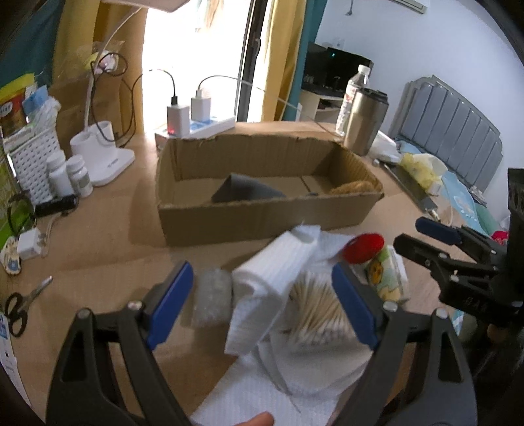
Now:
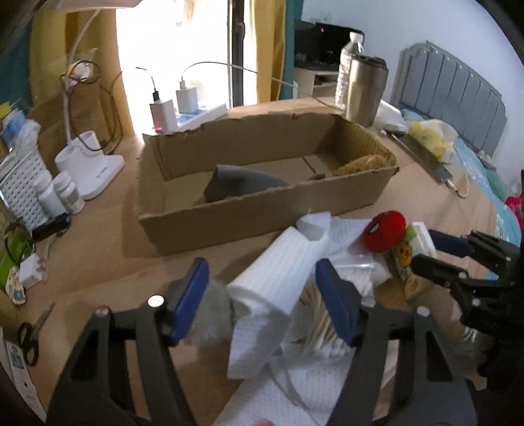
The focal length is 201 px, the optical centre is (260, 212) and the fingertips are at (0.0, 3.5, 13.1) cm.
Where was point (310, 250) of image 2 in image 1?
[302, 251]
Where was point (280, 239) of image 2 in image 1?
[276, 240]
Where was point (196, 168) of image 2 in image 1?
[205, 174]
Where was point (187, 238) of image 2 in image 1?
[196, 233]
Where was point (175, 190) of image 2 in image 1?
[182, 191]
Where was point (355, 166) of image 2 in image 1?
[345, 189]
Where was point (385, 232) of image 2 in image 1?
[364, 249]
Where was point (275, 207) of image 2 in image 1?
[274, 216]
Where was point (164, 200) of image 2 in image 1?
[173, 198]
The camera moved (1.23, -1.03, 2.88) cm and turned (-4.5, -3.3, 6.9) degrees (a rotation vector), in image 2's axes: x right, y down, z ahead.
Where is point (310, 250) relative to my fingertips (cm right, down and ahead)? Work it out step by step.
Match in image 1: (302, 251)
Lens distortion: small
With the camera's turn undone = (302, 251) rotated by (4.5, 3.3, -6.9) degrees = (317, 229)
Parallax in y = 229 - 250 = -21 px
Pixels from centre = 229 - 212 = 17 px
Depth = (focal length * move down - pixels from centre * move ahead) / parallax = (201 * (-1.03) - 17 * 2.88) / (-21) = (-207.03 - 48.96) / (-21) = -255.99 / (-21) = 12.2 cm
Right of the camera ≈ 3.2 cm
Down from the camera ≈ 2.4 cm
From the fingertips = (right, down, depth) - fingertips = (3.2, 2.4, 12.2) - (0.0, 3.5, 13.1) = (3.2, -1.1, -0.9) cm
Between the fingers? maybe
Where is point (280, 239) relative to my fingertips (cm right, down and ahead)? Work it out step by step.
Match in image 1: (276, 240)
Lens distortion: small
With the camera's turn undone = (276, 240) rotated by (4.5, 3.3, -6.9) degrees = (290, 221)
Parallax in y = 221 - 239 = -18 px
Pixels from centre = 221 - 212 = 9 px
Depth = (focal length * move down - pixels from centre * move ahead) / parallax = (201 * (-1.03) - 9 * 2.88) / (-18) = (-207.03 - 25.92) / (-18) = -232.95 / (-18) = 12.9 cm
Right of the camera = (x - centre x) * depth / focal length = (280 - 260) * 12.9 / 201 = 1.3 cm
Down from the camera = (y - centre y) * depth / focal length = (239 - 212) * 12.9 / 201 = 1.7 cm
From the fingertips = (right, down, depth) - fingertips = (1.3, 1.7, 12.9) - (0.0, 3.5, 13.1) = (1.3, -1.8, -0.2) cm
Between the fingers? maybe
